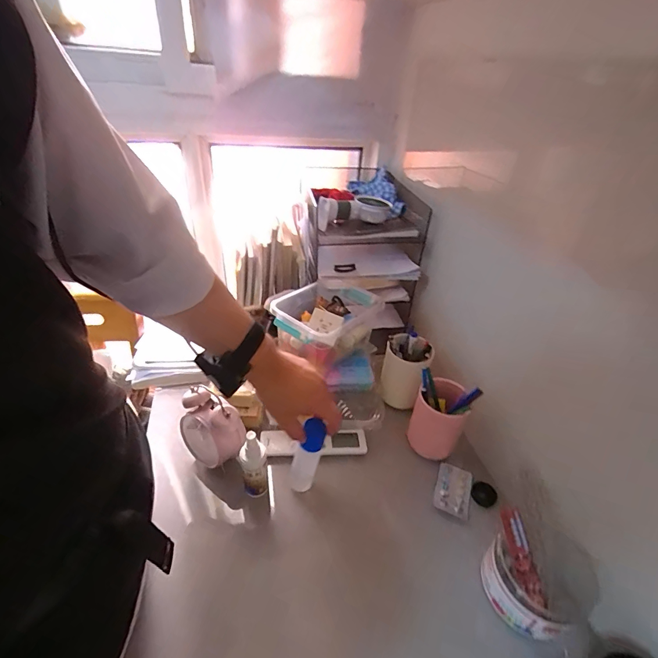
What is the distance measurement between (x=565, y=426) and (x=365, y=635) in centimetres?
57.2

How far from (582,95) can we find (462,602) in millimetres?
941

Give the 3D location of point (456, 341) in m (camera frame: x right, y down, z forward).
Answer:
(0.290, 0.028, 0.827)

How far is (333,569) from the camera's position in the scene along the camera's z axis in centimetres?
52.6

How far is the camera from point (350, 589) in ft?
1.656

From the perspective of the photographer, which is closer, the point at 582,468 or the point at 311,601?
the point at 311,601

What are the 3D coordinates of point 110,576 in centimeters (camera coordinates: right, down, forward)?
(-23.6, 26.7, 39.4)

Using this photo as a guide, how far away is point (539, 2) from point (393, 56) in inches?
16.19

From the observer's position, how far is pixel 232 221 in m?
1.118

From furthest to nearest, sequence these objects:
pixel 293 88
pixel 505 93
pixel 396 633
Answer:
pixel 293 88, pixel 505 93, pixel 396 633

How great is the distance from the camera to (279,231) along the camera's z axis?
2.535 ft

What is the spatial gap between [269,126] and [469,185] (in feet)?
1.795

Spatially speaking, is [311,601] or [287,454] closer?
[311,601]

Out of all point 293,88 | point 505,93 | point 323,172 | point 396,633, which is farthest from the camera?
point 323,172

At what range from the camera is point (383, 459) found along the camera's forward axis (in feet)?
2.149

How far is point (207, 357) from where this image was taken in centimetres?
47.3

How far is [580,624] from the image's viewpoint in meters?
0.464

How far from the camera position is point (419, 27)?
709 millimetres

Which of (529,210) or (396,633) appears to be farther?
(529,210)

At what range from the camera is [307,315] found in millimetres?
723

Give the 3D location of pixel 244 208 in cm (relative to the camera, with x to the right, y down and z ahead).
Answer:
(-25.3, -36.0, 108.7)

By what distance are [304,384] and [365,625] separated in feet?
1.047

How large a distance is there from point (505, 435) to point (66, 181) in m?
0.881
